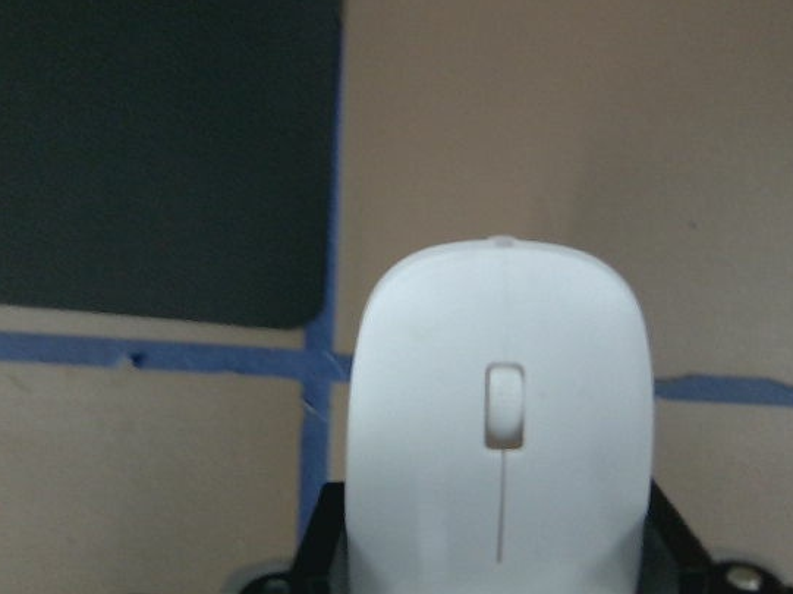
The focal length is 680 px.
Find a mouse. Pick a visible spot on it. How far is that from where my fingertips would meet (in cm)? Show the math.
Where the fingertips would meet: at (487, 517), depth ≈ 16.0 cm
Mouse: at (502, 399), depth ≈ 12.7 cm
Ahead = object depth − fingertip depth = 12.7 − 16.0 = -3.3 cm
Right of the fingertips ≈ 0.1 cm
Down from the fingertips ≈ -3.4 cm
Distance = √(ahead² + right² + down²) = √((-3.3)² + 0.1² + (-3.4)²) = 4.7 cm
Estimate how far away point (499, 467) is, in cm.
12.8
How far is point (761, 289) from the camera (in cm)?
22.4
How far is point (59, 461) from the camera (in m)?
0.222
